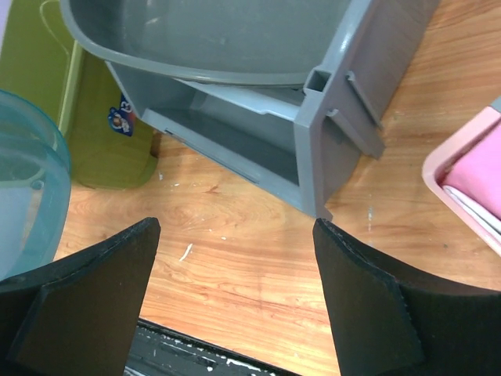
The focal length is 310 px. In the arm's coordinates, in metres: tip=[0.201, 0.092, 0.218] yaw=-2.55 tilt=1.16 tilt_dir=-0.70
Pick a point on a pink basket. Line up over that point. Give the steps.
Pink basket: at (437, 164)
Going straight down, the gripper lands at: (348, 240)
Gap right in the image ≈ 0.089 m
Gap up in the image ≈ 0.048 m
Image right, in the arm's axes = (cos(yaw), sin(yaw)) = (cos(-2.55), sin(-2.55)) = (-0.830, -0.558)
Image up, in the arm's axes = (-sin(yaw), cos(yaw)) = (0.558, -0.830)
Move = gap right × image right + gap up × image up = 0.089 × (-0.830, -0.558) + 0.048 × (0.558, -0.830) = (-0.047, -0.090) m
New position = tip + move = (0.201, 0.092) + (-0.047, -0.090) = (0.154, 0.002) m
Length of the move = √((-0.047)² + (-0.090)²) = 0.102 m
Lined up before moving (within 0.02 m)? 0.102 ≥ 0.02, so no
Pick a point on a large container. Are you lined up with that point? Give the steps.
Large container: at (348, 97)
Going straight down, the gripper lands at: (348, 240)
Gap right in the image ≈ 0.043 m
Gap up in the image ≈ 0.089 m
Image right, in the arm's axes = (cos(yaw), sin(yaw)) = (cos(-2.55), sin(-2.55)) = (-0.830, -0.558)
Image up, in the arm's axes = (-sin(yaw), cos(yaw)) = (0.558, -0.830)
Move = gap right × image right + gap up × image up = 0.043 × (-0.830, -0.558) + 0.089 × (0.558, -0.830) = (0.014, -0.098) m
New position = tip + move = (0.201, 0.092) + (0.014, -0.098) = (0.215, -0.006) m
Length of the move = √(0.014² + (-0.098)²) = 0.099 m
Lined up (within 0.02 m)? 0.099 ≥ 0.02, so no
